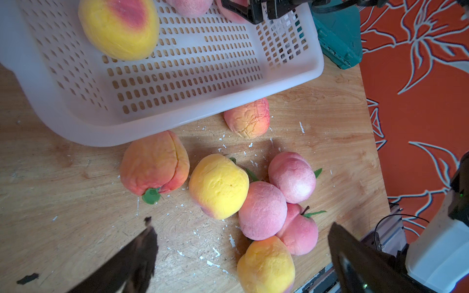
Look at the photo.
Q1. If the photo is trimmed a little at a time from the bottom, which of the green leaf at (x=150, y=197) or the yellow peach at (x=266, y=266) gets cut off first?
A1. the yellow peach

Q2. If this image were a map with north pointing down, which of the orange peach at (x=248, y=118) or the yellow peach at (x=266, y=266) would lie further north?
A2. the yellow peach

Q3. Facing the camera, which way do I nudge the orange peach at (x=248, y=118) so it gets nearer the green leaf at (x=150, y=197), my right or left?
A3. right

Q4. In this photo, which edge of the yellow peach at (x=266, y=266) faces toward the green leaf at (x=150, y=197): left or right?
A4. left

